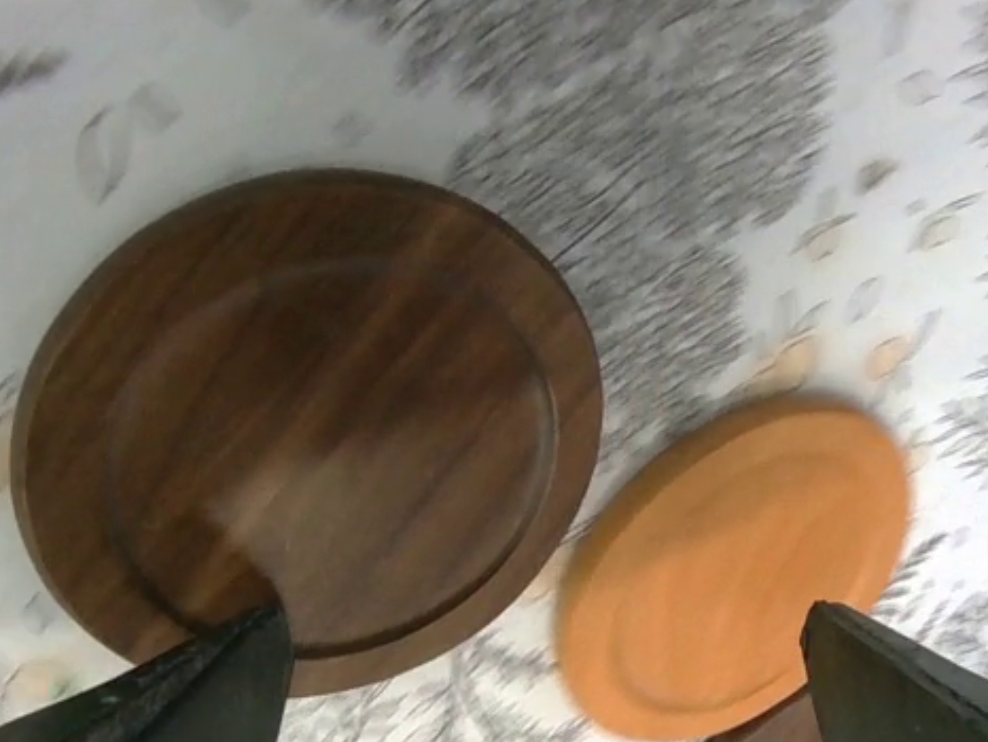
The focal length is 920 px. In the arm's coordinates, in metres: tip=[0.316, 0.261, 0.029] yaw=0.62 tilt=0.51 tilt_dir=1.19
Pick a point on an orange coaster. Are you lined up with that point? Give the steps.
Orange coaster: pixel (755, 528)
Going straight down, the gripper lands at: (510, 572)
Error right in the image ≈ 0.058 m
Error up in the image ≈ -0.013 m, after correcting for the viewing angle (in raw pixels, the point is above the landing spot)
Image right, in the arm's axes = (cos(yaw), sin(yaw)) = (cos(0.62), sin(0.62)) = (0.814, 0.581)
Image up, in the arm's axes = (-sin(yaw), cos(yaw)) = (-0.581, 0.814)
Move = error right * image right + error up * image up = 0.058 * (0.814, 0.581) + (-0.013) * (-0.581, 0.814) = (0.055, 0.023) m
New position = tip + move = (0.316, 0.261) + (0.055, 0.023) = (0.371, 0.284) m
Distance to move = sqrt(0.055^2 + 0.023^2) = 0.060 m
Lined up (within 0.02 m)? 0.060 >= 0.02, so no
